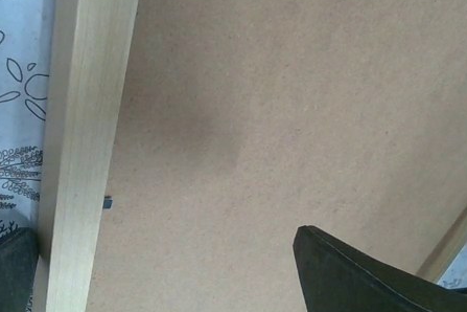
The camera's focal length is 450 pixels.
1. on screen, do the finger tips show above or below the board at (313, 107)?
Below.
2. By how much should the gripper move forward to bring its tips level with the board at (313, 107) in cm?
About 5.4 cm.
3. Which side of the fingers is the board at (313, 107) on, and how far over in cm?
5.8 cm right.
